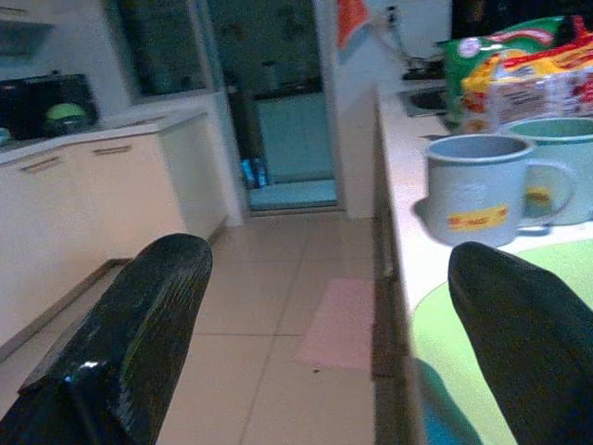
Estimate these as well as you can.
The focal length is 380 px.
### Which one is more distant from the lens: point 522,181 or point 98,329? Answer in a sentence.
The more distant is point 522,181.

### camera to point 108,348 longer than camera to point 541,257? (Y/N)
N

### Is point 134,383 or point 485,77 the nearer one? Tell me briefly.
Going with point 134,383.

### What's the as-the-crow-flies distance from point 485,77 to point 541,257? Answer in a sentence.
They're about 23.9 centimeters apart.

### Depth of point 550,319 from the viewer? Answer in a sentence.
It's 6.4 centimeters away.

